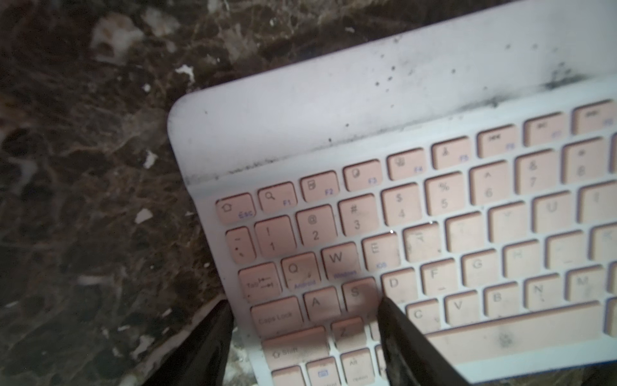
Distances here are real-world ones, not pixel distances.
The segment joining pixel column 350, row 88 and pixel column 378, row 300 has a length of 3.1 in.
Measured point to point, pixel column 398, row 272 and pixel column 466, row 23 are 3.5 in apart.
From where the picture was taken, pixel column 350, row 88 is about 3.1 in away.
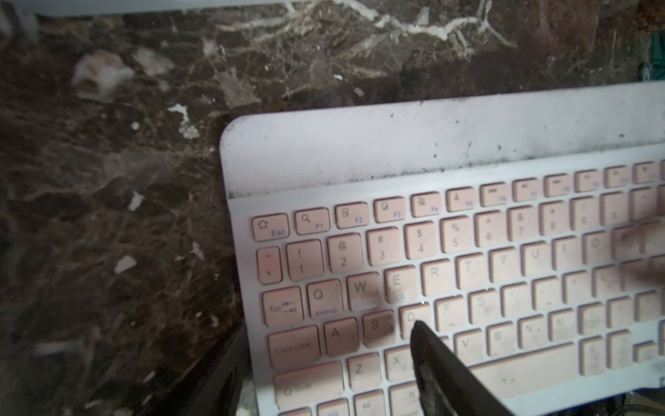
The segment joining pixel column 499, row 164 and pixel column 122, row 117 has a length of 6.0 in.
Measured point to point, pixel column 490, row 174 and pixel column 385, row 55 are 2.8 in apart.
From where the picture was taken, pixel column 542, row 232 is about 4.4 in away.
